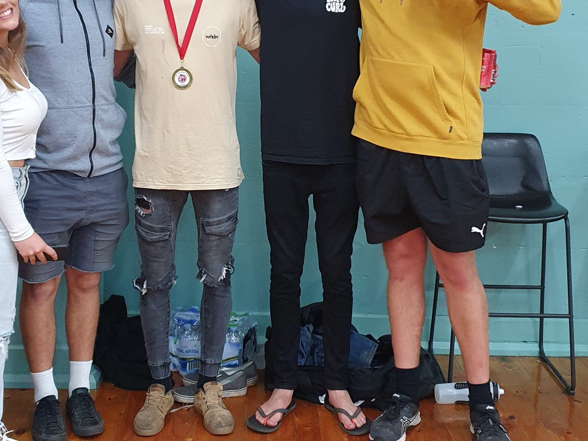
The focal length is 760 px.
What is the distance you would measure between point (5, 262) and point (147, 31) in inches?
31.3

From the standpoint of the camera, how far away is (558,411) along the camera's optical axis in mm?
2688

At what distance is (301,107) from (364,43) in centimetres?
26

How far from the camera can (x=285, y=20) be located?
2.27 m

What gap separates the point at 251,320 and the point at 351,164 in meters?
1.02

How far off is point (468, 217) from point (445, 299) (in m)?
1.01

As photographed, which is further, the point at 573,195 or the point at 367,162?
the point at 573,195

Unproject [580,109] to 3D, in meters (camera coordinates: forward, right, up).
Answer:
(3.09, 1.14, 0.44)

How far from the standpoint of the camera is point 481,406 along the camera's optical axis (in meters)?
2.43

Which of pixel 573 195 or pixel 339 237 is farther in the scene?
pixel 573 195

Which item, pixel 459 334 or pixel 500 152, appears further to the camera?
pixel 500 152

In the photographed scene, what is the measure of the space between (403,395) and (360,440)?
207 mm

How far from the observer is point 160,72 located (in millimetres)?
2289

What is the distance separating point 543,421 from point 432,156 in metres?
1.06

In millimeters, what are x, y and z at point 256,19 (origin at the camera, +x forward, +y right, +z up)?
(2371, -116, 618)

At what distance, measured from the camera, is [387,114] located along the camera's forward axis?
86.9 inches

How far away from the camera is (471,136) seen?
220 cm

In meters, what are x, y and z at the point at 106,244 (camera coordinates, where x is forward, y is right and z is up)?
(2.43, -0.60, -0.08)

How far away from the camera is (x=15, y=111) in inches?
80.2

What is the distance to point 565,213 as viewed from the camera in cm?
280

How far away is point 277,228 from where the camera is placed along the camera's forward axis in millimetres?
2450
